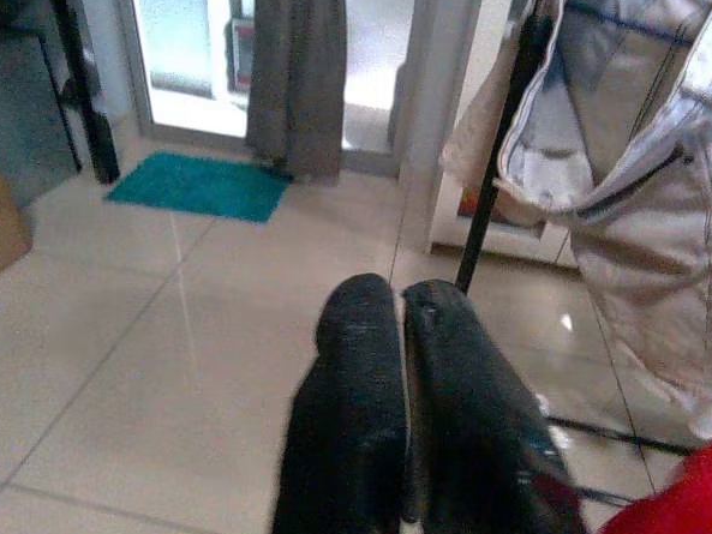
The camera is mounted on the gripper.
Operator: Quick one: the surface at <126, 459> nearer the lens than the surface at <431, 292>? Return JSON.
Robot: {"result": false}
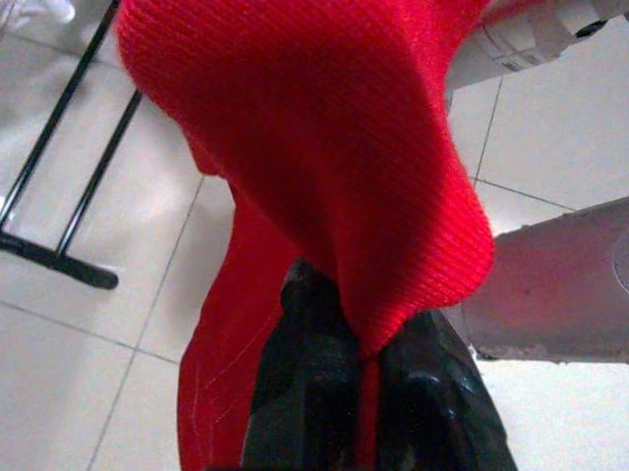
Operator: Quick one: the surface at <533, 194> nearer the lens than the surface at <578, 345>? Return JSON.
Robot: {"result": false}
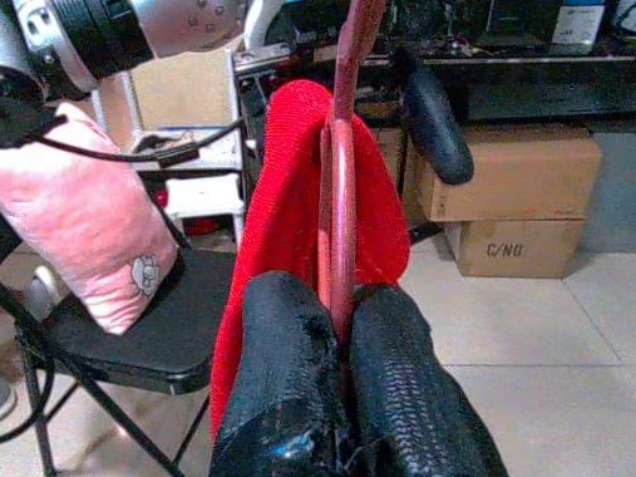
Operator: Quick one: the surface at <79, 433> nearer the lens than the surface at <301, 401>? Return JSON.
Robot: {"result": false}
